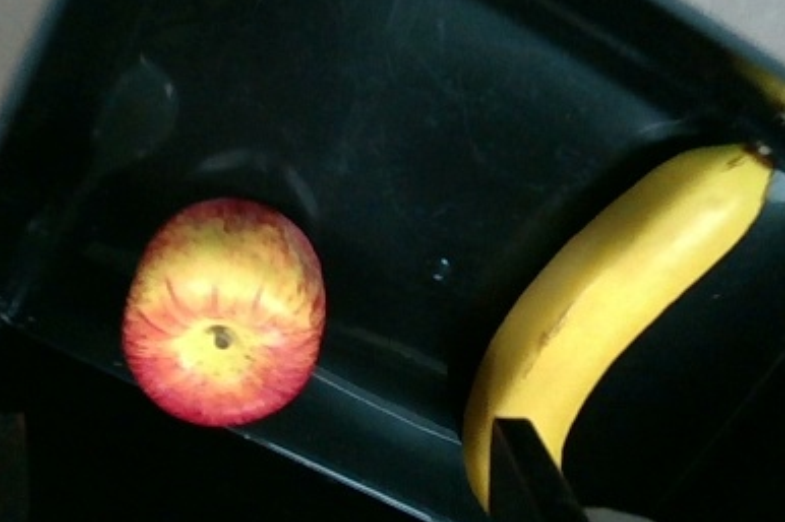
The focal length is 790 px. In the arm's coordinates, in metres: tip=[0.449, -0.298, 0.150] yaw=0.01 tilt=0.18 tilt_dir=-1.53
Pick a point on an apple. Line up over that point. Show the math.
Apple: pixel (222, 328)
Where the gripper would land: (273, 278)
Gap right in the picture ≈ -0.017 m
Gap up in the picture ≈ -0.015 m
Picture right, in the arm's axes = (cos(yaw), sin(yaw)) = (cos(0.01), sin(0.01)) = (1.000, 0.010)
Picture up, in the arm's axes = (-sin(yaw), cos(yaw)) = (-0.010, 1.000)
Move = gap right * picture right + gap up * picture up = -0.017 * (1.000, 0.010) + (-0.015) * (-0.010, 1.000) = (-0.017, -0.015) m
Target = tip + move = (0.449, -0.298) + (-0.017, -0.015) = (0.432, -0.313) m
Length of the move = sqrt((-0.017)^2 + (-0.015)^2) = 0.023 m
Already lined up (within 0.02 m)? 0.023 >= 0.02, so no
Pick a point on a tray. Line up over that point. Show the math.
Tray: pixel (308, 21)
Where the gripper would land: (273, 278)
Gap right in the picture ≈ 0.013 m
Gap up in the picture ≈ 0.077 m
Picture right, in the arm's axes = (cos(yaw), sin(yaw)) = (cos(0.01), sin(0.01)) = (1.000, 0.010)
Picture up, in the arm's axes = (-sin(yaw), cos(yaw)) = (-0.010, 1.000)
Move = gap right * picture right + gap up * picture up = 0.013 * (1.000, 0.010) + 0.077 * (-0.010, 1.000) = (0.012, 0.077) m
Target = tip + move = (0.449, -0.298) + (0.012, 0.077) = (0.461, -0.221) m
Length of the move = sqrt(0.012^2 + 0.077^2) = 0.078 m
Already lined up (within 0.02 m)? 0.078 >= 0.02, so no
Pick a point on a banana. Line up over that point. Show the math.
Banana: pixel (663, 234)
Where the gripper would land: (273, 278)
Gap right in the picture ≈ 0.138 m
Gap up in the picture ≈ 0.002 m
Picture right, in the arm's axes = (cos(yaw), sin(yaw)) = (cos(0.01), sin(0.01)) = (1.000, 0.010)
Picture up, in the arm's axes = (-sin(yaw), cos(yaw)) = (-0.010, 1.000)
Move = gap right * picture right + gap up * picture up = 0.138 * (1.000, 0.010) + 0.002 * (-0.010, 1.000) = (0.138, 0.003) m
Target = tip + move = (0.449, -0.298) + (0.138, 0.003) = (0.587, -0.295) m
Length of the move = sqrt(0.138^2 + 0.003^2) = 0.138 m
Already lined up (within 0.02 m)? 0.138 >= 0.02, so no
